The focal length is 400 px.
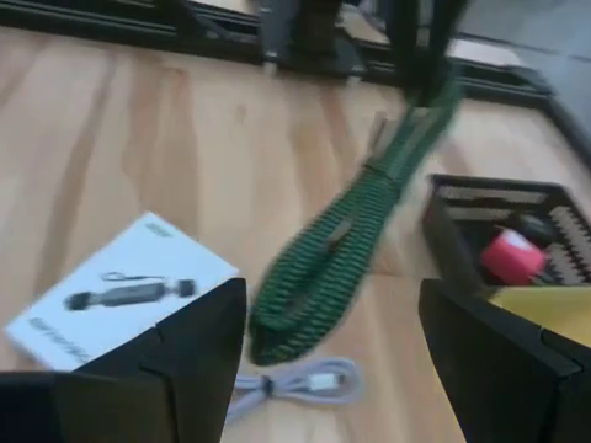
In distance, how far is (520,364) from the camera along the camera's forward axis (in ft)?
0.22

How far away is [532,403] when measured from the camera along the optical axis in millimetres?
64

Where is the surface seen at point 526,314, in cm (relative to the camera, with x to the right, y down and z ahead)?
(17.5, 7.0, 29.9)

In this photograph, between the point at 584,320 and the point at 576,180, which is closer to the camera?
the point at 584,320

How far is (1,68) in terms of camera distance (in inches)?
14.78

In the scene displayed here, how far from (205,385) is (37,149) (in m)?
0.33

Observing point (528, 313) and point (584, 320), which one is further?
point (584, 320)

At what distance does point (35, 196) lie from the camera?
0.981 feet

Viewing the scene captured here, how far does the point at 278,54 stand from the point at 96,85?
0.20 metres

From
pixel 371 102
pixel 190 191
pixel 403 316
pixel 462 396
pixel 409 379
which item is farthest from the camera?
pixel 371 102

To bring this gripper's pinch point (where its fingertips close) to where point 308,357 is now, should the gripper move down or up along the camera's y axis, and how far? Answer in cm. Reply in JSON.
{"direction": "down", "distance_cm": 7.4}

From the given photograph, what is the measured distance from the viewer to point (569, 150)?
54.0 centimetres

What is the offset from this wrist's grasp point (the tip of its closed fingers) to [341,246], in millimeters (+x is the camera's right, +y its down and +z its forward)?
(3, -11, 14)

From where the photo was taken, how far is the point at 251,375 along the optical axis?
0.834 feet

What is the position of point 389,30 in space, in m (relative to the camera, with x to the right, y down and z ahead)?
(0.040, -0.081, 0.169)

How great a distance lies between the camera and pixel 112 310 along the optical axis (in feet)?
0.80

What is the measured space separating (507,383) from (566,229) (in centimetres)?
37.1

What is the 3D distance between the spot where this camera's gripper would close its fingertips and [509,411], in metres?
0.05

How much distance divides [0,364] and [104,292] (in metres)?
0.07

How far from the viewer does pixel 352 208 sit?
0.437 ft

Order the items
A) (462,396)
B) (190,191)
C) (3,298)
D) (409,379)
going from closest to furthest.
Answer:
(462,396) < (3,298) < (409,379) < (190,191)

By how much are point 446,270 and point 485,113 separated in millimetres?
320

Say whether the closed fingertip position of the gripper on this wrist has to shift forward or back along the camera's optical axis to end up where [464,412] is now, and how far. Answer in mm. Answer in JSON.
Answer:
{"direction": "back", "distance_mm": 25}

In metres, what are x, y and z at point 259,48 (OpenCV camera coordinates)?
(-0.043, -0.204, 0.472)

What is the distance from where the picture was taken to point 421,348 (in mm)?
299

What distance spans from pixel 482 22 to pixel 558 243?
389.1 centimetres
